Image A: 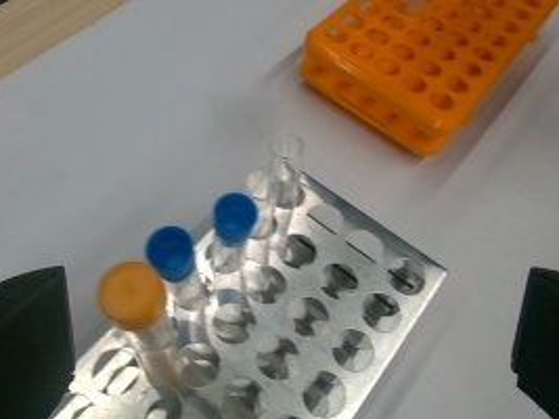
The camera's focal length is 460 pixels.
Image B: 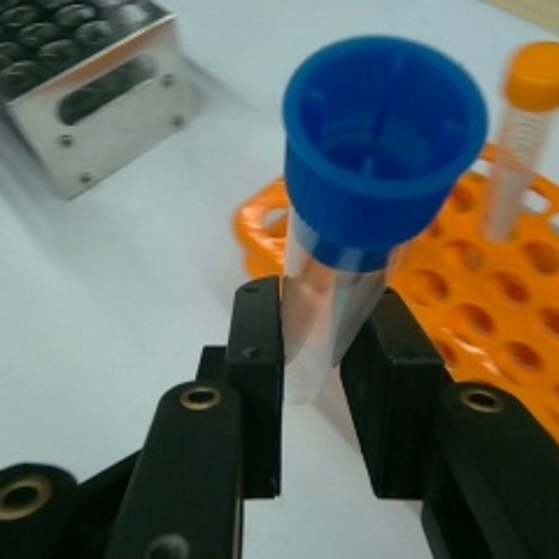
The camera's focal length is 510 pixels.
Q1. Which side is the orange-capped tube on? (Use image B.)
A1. right

